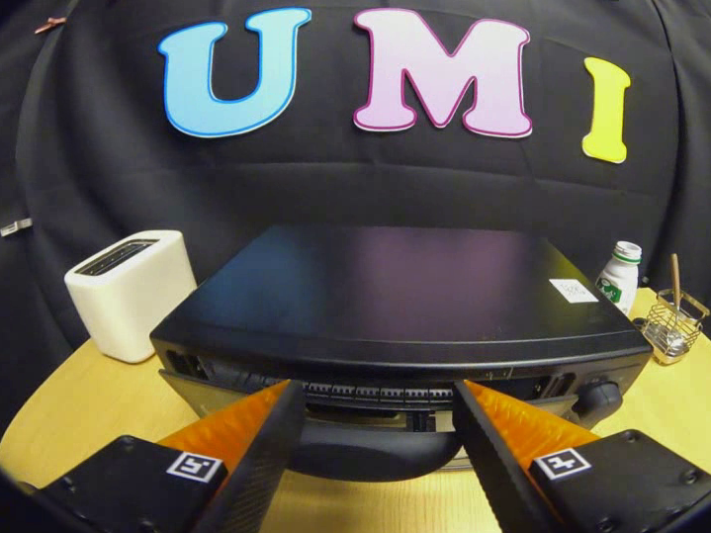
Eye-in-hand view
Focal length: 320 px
What is the depth value of the knob at (597, 397)?
1) 22.3cm
2) 14.8cm
2
What is the depth value of the white bottle at (620, 275)?
1) 8.2cm
2) 15.8cm
3) 4.2cm
4) 30.6cm
4
What is the depth value of the black toaster oven at (395, 296)?
1) 42.4cm
2) 22.2cm
3) 80.9cm
4) 154.5cm
2
What is the depth value of point (589, 55)?
1) 44.2cm
2) 22.0cm
3) 31.2cm
4) 62.7cm
1
What is the depth value of point (498, 225)?
1) 162.1cm
2) 102.4cm
3) 256.5cm
4) 64.7cm
4
What is the depth value of point (198, 208)?
1) 210.4cm
2) 140.0cm
3) 93.2cm
4) 62.0cm
4
